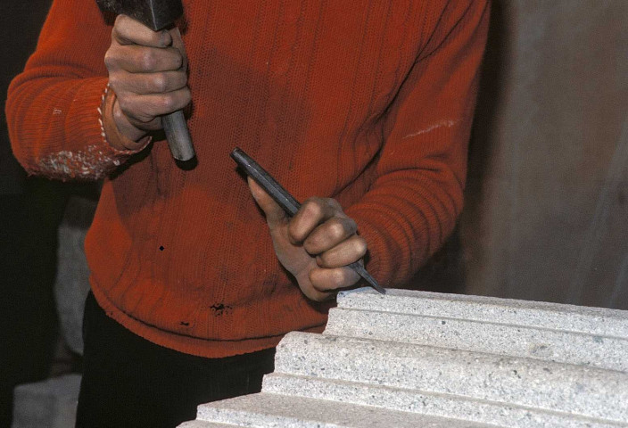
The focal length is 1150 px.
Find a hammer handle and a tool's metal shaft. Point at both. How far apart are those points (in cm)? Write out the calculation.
Hammer handle: pixel (177, 135), depth ≈ 113.1 cm
Tool's metal shaft: pixel (288, 201), depth ≈ 114.0 cm
Offset across the image ≈ 12.7 cm
Depth offset = 114.0 - 113.1 = 0.9 cm
Straight-line distance = √(offset across the image² + depth offset²) = √(12.7² + 0.9²) = 12.7 cm
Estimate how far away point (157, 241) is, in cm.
129.7
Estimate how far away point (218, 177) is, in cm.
127.6
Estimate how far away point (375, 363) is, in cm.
99.4
